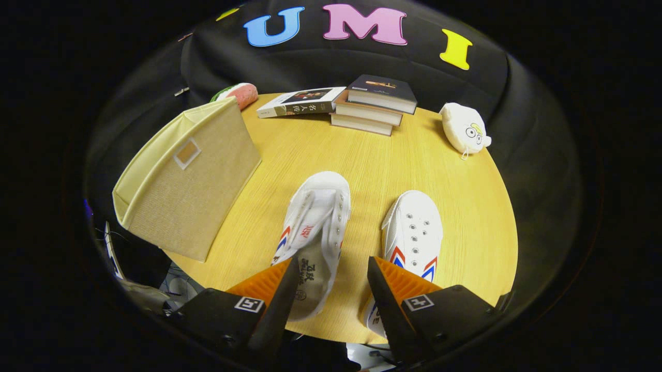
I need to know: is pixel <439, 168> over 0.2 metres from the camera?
Yes

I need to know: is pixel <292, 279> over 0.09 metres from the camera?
Yes

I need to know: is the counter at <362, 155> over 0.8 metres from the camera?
No

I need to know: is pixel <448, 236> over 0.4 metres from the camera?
No

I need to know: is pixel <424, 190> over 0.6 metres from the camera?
No

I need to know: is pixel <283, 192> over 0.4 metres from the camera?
No

